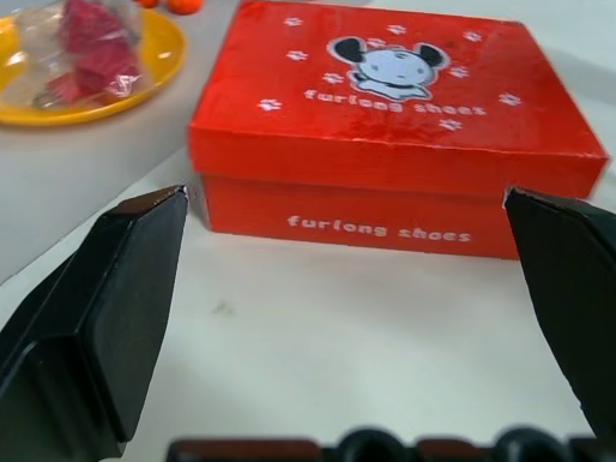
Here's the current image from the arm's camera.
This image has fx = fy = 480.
Does the width of the red shoebox exceed 40 cm? True or false?
False
The red shoebox — depth (centimeters)? Digits only.
24.1
